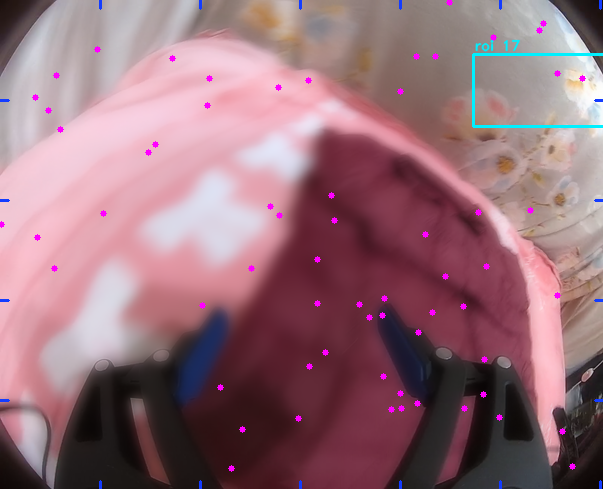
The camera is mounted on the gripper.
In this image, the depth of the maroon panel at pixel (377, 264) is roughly 222 mm.
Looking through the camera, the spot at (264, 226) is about 217 mm away.
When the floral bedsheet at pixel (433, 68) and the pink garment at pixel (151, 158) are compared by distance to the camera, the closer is the pink garment.
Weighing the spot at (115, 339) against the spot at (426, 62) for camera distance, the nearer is the spot at (115, 339).
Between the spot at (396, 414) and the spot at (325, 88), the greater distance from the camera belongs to the spot at (325, 88).
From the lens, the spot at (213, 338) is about 88 mm away.
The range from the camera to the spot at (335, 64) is 442 mm.
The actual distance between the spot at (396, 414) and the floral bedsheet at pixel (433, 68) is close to 598 mm.
